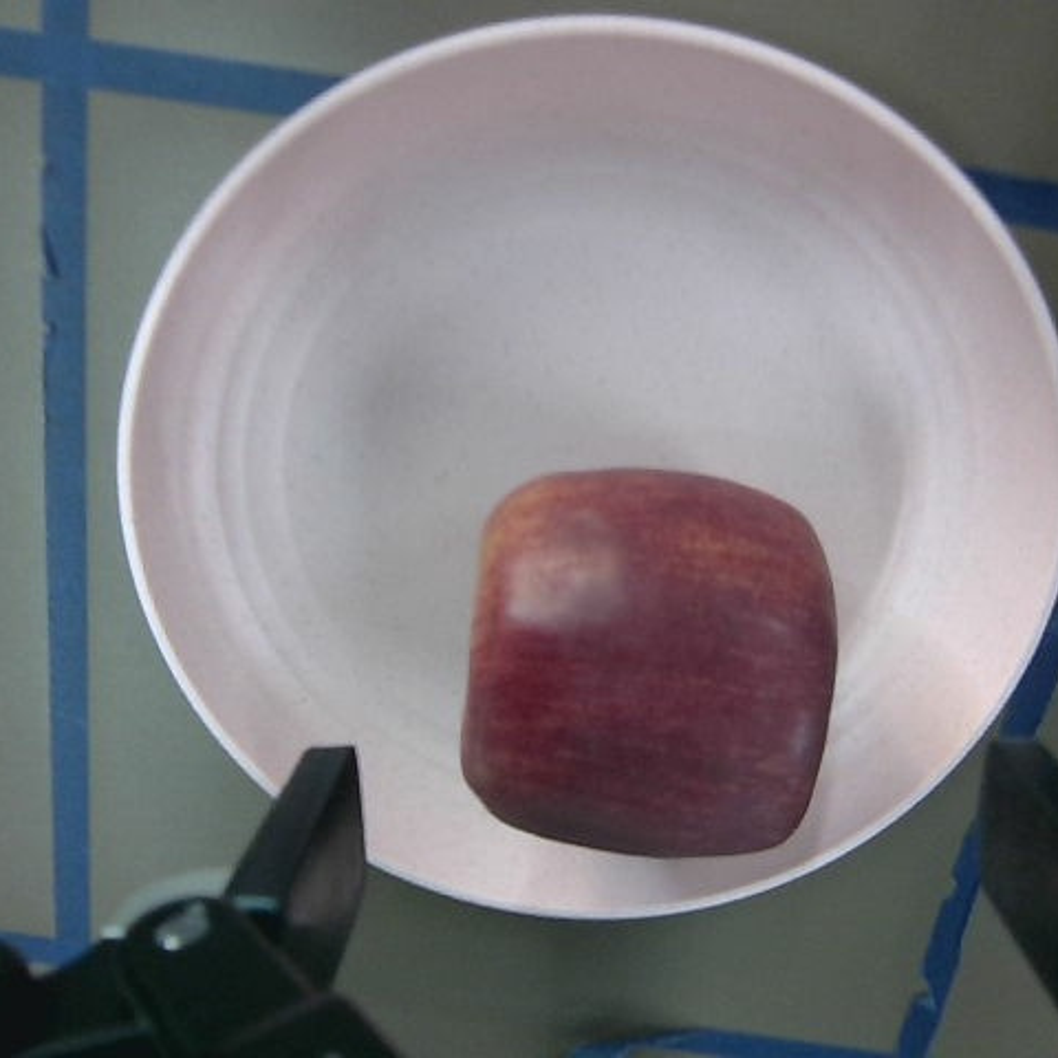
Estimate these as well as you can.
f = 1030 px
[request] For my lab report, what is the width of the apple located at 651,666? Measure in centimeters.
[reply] 6.2 centimetres
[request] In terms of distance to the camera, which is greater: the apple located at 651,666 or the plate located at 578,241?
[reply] the plate
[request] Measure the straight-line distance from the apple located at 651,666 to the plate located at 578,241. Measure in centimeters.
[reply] 9.7 centimetres
